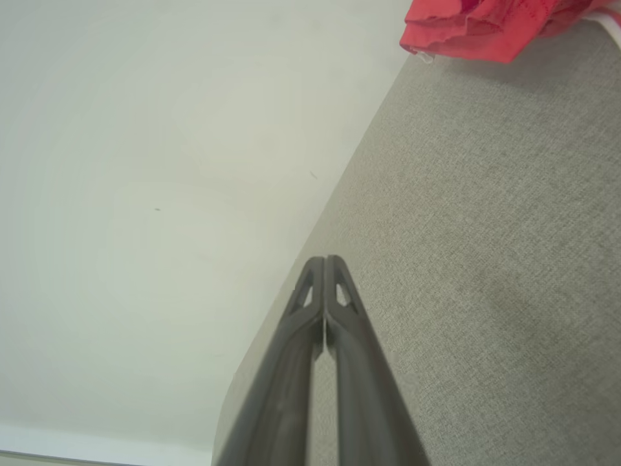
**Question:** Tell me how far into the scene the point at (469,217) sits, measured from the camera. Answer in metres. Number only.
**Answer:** 0.21

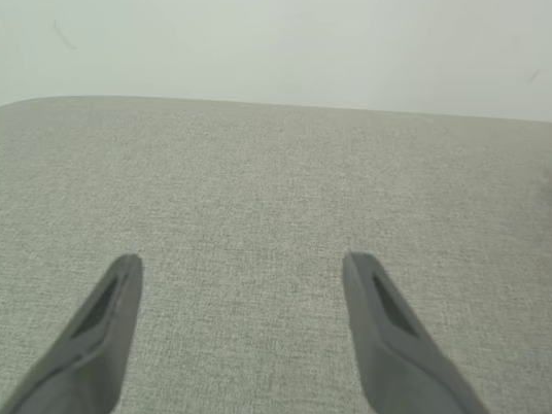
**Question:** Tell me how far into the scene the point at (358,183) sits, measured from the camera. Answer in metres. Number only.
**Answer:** 0.34

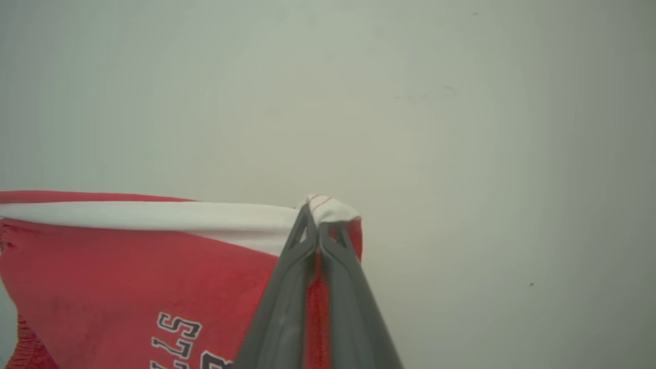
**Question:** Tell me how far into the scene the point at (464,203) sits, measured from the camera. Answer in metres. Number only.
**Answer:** 0.38

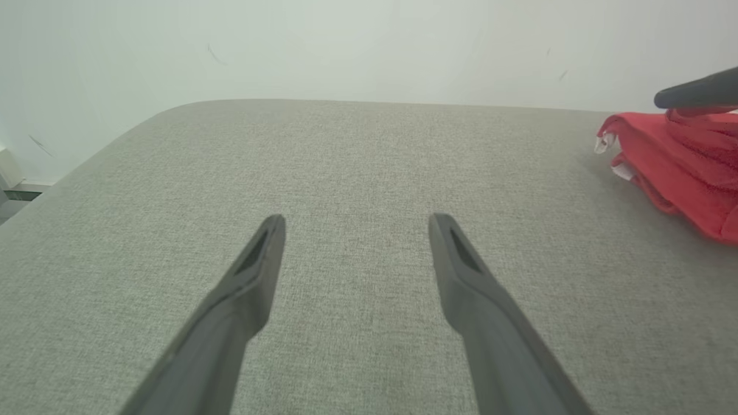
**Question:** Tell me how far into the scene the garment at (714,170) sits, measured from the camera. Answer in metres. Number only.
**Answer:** 0.23

